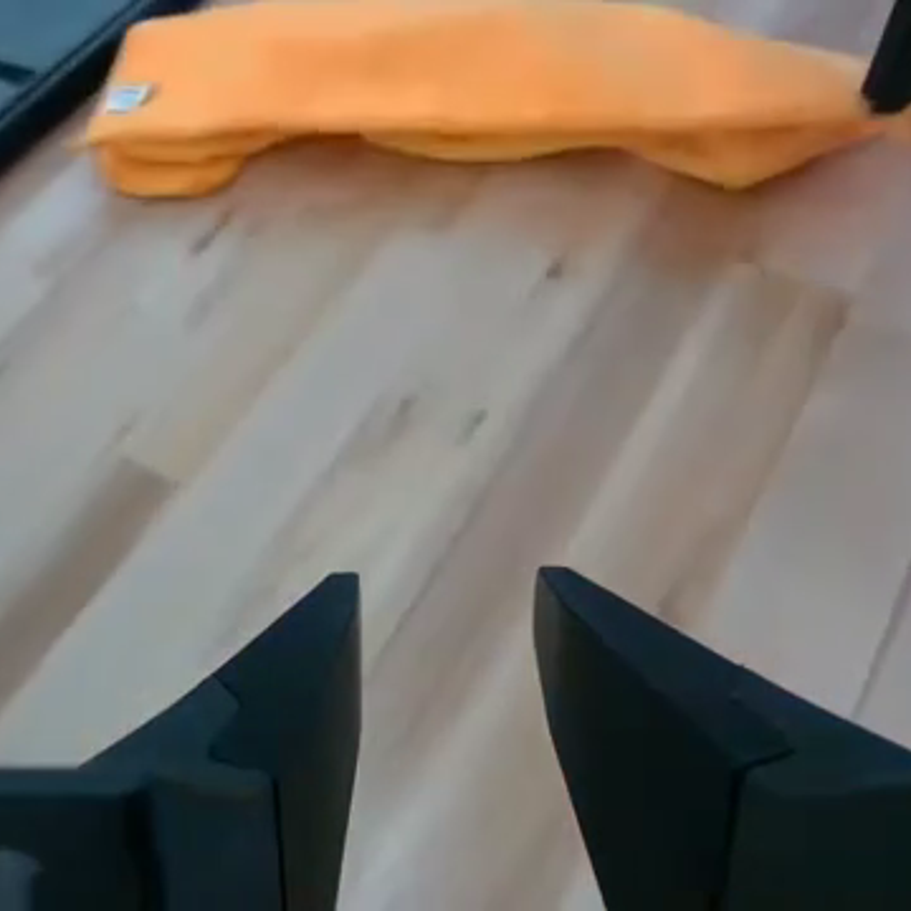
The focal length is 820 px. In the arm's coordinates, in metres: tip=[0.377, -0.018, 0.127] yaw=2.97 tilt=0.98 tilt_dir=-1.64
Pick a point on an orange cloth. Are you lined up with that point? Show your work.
Orange cloth: at (474, 79)
Spot straight below the gripper: (485, 831)
Offset right in the picture ≈ 0.024 m
Offset up in the picture ≈ 0.290 m
Picture right, in the arm's axes = (cos(yaw), sin(yaw)) = (cos(2.97), sin(2.97)) = (-0.985, 0.171)
Picture up, in the arm's axes = (-sin(yaw), cos(yaw)) = (-0.171, -0.985)
Move = offset right · picture right + offset up · picture up = 0.024 · (-0.985, 0.171) + 0.290 · (-0.171, -0.985) = (-0.073, -0.282) m
Goal = tip + move = (0.377, -0.018) + (-0.073, -0.282) = (0.304, -0.300) m
Distance to move = √((-0.073)² + (-0.282)²) = 0.291 m
Lined up (within 0.02 m)? 0.291 ≥ 0.02, so no
